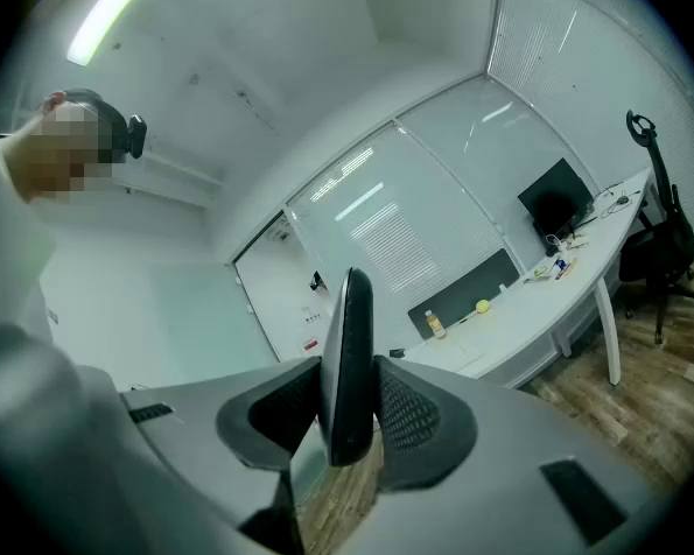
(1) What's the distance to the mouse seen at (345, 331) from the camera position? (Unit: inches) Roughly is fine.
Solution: Approximately 4 in
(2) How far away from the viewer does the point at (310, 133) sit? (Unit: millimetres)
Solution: Approximately 1474 mm
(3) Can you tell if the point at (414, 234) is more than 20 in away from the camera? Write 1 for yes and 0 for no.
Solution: 1
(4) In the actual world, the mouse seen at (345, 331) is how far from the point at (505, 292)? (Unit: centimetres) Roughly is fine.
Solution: Approximately 132 cm
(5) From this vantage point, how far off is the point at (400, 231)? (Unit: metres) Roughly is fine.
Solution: Approximately 1.20 m
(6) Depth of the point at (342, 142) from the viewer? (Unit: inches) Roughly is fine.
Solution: Approximately 53 in
